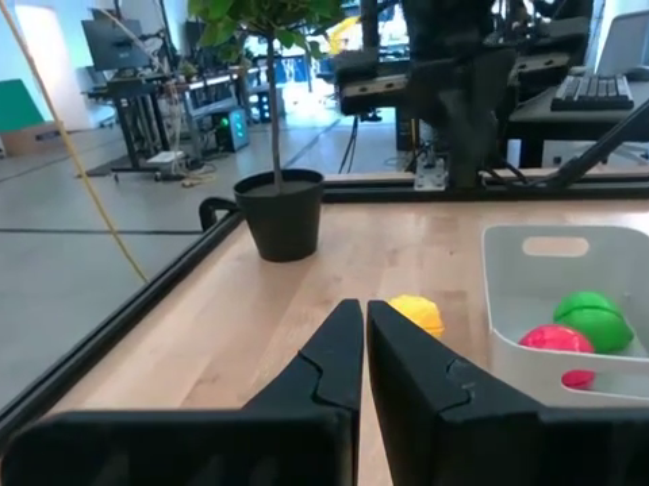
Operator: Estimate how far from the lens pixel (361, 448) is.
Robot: 0.30 m
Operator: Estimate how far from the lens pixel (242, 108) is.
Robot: 5.40 m
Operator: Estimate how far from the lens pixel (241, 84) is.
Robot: 5.41 m
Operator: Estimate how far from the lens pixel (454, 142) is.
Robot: 0.32 m
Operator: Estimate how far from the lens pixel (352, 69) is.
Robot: 0.32 m
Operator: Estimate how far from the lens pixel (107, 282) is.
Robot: 2.51 m
